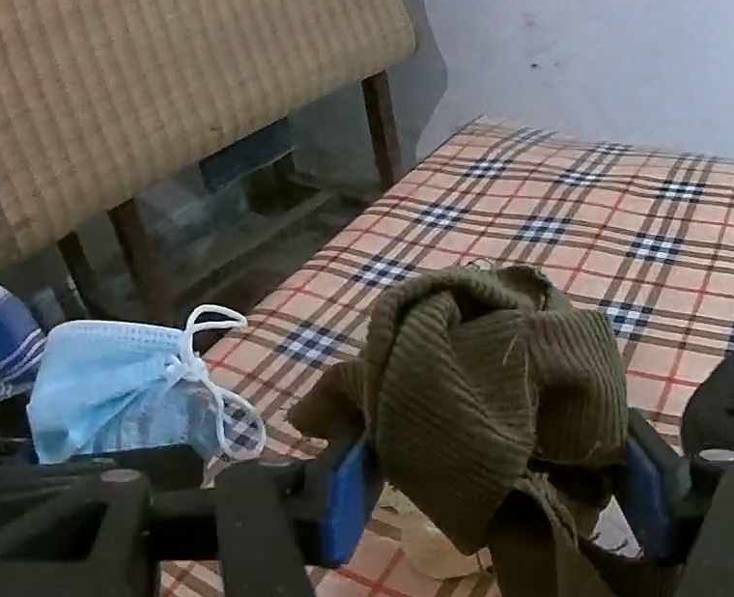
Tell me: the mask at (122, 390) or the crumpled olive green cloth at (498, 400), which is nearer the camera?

The crumpled olive green cloth.

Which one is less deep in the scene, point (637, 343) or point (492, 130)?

Point (637, 343).

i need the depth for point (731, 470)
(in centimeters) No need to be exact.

Approximately 9 cm.

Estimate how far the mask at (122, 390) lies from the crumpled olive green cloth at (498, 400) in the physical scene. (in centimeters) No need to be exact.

Approximately 13 cm.

